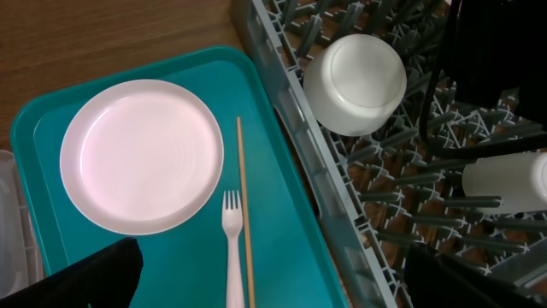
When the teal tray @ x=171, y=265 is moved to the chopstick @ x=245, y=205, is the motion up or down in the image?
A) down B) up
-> B)
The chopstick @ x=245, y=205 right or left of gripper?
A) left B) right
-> A)
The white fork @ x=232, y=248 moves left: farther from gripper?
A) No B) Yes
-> B)
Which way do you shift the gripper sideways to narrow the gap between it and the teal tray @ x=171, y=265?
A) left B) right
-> A)
